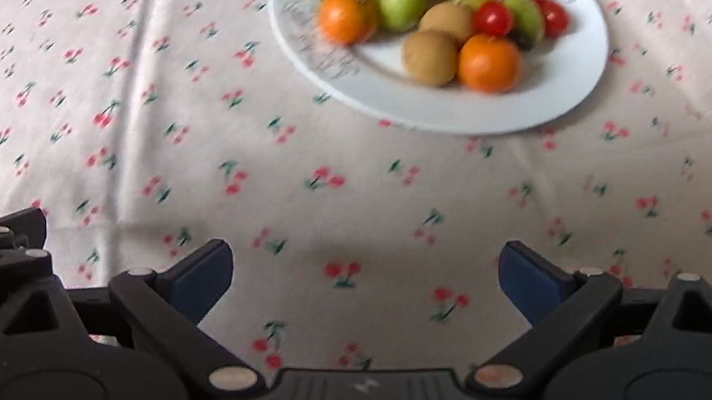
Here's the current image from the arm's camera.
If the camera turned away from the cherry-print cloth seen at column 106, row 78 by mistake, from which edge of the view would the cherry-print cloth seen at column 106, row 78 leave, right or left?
Left.
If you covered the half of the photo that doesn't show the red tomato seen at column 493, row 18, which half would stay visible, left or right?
Right.
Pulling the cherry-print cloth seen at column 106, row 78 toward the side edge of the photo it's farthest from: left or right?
Right.
